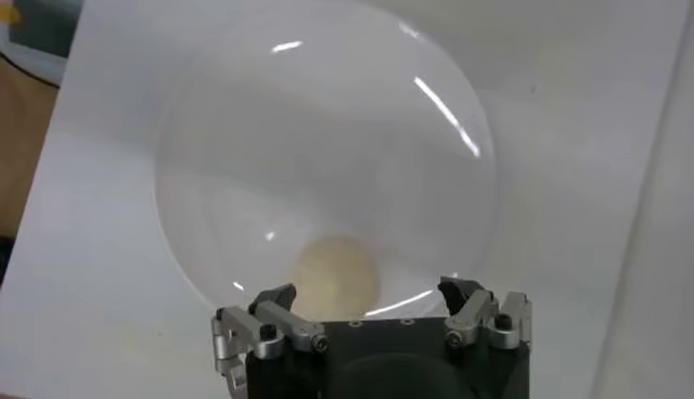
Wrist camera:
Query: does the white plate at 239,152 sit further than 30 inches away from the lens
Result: Nope.
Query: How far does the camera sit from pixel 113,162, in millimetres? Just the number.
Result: 327
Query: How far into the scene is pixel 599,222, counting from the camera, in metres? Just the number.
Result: 0.390
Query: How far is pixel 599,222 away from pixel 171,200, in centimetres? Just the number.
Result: 44.5
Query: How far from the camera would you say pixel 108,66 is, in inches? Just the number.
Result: 12.8
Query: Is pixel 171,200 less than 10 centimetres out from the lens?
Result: Nope.
